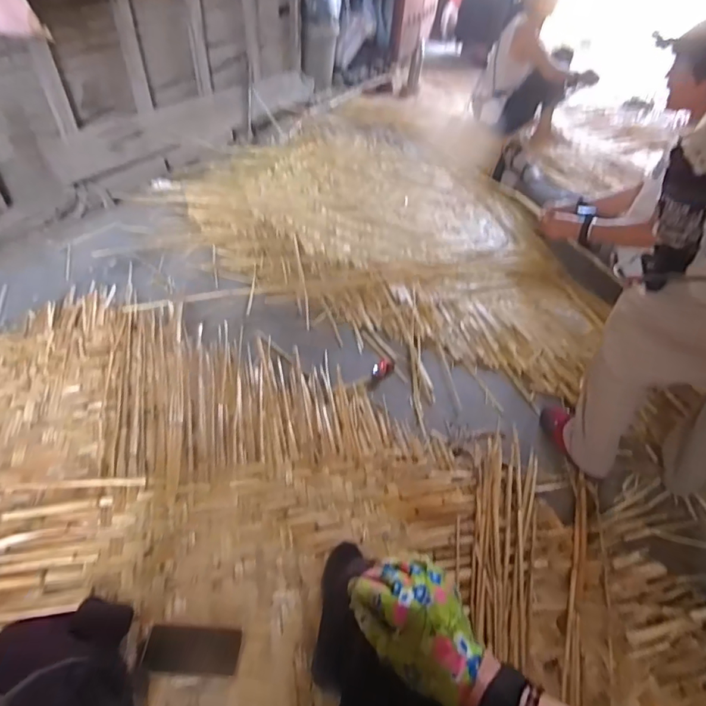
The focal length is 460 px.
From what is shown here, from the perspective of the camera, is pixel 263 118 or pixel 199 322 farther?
pixel 263 118

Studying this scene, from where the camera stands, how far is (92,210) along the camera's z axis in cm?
171.9

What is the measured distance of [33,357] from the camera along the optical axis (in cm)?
122.2

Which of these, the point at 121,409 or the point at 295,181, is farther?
the point at 295,181

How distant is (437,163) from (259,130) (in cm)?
93.1

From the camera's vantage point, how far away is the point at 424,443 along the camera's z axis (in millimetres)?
1115

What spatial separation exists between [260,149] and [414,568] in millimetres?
2182

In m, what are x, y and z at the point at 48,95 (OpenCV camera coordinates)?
(-1.016, -0.859, 1.529)

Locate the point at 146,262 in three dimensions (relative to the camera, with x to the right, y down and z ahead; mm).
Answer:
(-709, -309, 1570)

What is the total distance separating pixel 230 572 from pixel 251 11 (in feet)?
7.760

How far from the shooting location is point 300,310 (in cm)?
141.3

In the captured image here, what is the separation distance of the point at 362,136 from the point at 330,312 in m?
1.401

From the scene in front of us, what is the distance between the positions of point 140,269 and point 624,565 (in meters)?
1.587

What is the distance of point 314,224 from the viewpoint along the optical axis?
1.720 m

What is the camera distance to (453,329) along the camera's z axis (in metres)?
1.410

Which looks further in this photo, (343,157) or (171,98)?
(343,157)

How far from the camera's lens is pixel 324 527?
957mm

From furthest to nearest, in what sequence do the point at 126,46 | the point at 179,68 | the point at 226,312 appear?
the point at 179,68
the point at 126,46
the point at 226,312

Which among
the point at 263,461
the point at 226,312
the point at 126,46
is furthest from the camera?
the point at 126,46

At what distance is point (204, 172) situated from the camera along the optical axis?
1.983 m

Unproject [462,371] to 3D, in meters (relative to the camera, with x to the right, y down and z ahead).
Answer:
(0.312, 0.054, 1.309)

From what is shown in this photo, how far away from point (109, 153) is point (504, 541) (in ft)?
6.096

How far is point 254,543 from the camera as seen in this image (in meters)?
0.928
